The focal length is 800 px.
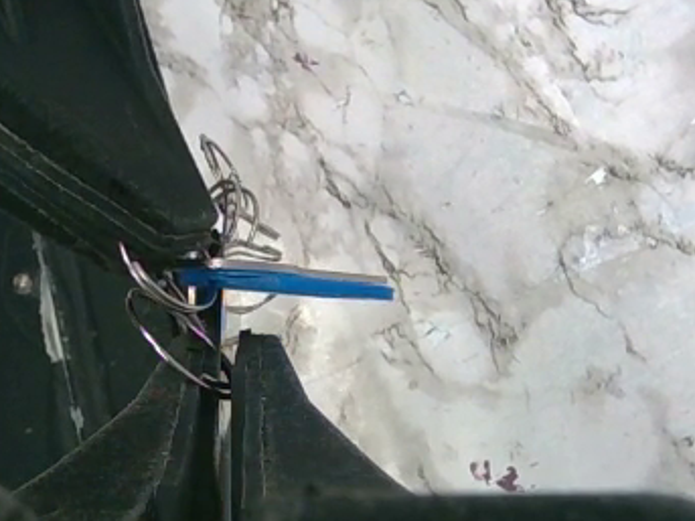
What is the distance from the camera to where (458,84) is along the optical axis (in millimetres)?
375

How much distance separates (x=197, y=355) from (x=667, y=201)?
0.869 ft

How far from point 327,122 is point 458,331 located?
0.12 metres

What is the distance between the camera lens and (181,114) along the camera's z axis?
41.6 centimetres

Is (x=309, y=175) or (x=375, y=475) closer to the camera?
(x=375, y=475)

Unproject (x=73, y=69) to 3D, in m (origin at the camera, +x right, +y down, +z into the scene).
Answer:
(-0.039, -0.027, 0.108)

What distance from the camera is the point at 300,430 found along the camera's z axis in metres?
0.10

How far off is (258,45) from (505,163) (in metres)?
0.14

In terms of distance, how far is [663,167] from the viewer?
1.117 ft

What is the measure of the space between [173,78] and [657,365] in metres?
0.28

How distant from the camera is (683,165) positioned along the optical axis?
0.34 m

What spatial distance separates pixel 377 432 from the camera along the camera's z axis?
34.6cm

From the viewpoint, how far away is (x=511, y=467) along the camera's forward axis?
0.33 metres

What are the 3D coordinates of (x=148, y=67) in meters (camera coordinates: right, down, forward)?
(-0.031, -0.030, 0.122)

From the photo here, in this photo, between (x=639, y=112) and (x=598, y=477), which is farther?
(x=639, y=112)

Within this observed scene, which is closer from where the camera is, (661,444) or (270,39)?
(661,444)

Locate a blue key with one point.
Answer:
[292, 284]

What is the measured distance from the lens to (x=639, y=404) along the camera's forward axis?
1.054ft
